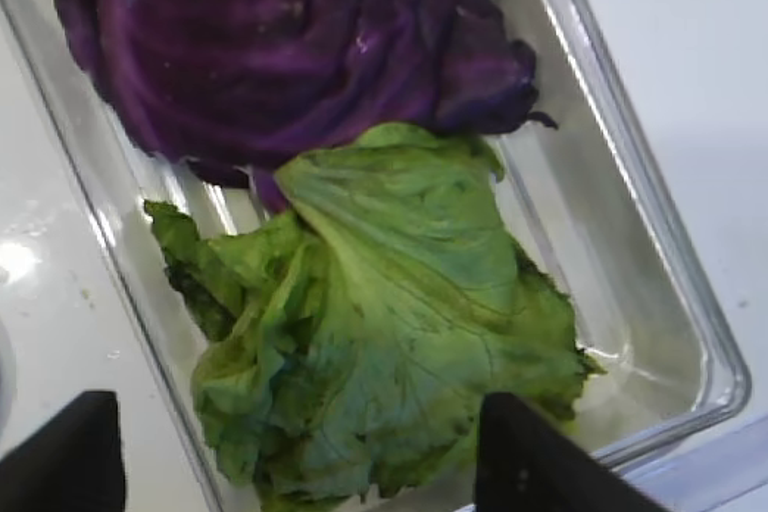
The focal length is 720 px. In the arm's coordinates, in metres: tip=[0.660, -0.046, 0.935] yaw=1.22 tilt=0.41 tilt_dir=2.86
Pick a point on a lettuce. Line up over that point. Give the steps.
Lettuce: at (378, 331)
Going straight down, the gripper lands at: (305, 381)
Gap right in the picture ≈ 0.019 m
Gap up in the picture ≈ 0.012 m
Picture right, in the arm's axes = (cos(yaw), sin(yaw)) = (cos(1.22), sin(1.22)) = (0.344, 0.939)
Picture up, in the arm's axes = (-sin(yaw), cos(yaw)) = (-0.939, 0.344)
Move = gap right × picture right + gap up × picture up = 0.019 × (0.344, 0.939) + 0.012 × (-0.939, 0.344) = (-0.005, 0.022) m
Goal = tip + move = (0.660, -0.046) + (-0.005, 0.022) = (0.655, -0.024) m
Distance to move = √((-0.005)² + 0.022²) = 0.023 m
Lined up already (within 0.02 m)? 0.023 ≥ 0.02, so no
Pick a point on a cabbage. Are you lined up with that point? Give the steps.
Cabbage: at (297, 41)
Going straight down, the gripper lands at: (305, 381)
Gap right in the picture ≈ -0.003 m
Gap up in the picture ≈ 0.087 m
Picture right, in the arm's axes = (cos(yaw), sin(yaw)) = (cos(1.22), sin(1.22)) = (0.344, 0.939)
Picture up, in the arm's axes = (-sin(yaw), cos(yaw)) = (-0.939, 0.344)
Move = gap right × picture right + gap up × picture up = -0.003 × (0.344, 0.939) + 0.087 × (-0.939, 0.344) = (-0.083, 0.027) m
Goal = tip + move = (0.660, -0.046) + (-0.083, 0.027) = (0.577, -0.019) m
Distance to move = √((-0.083)² + 0.027²) = 0.087 m
Lined up (within 0.02 m)? 0.087 ≥ 0.02, so no
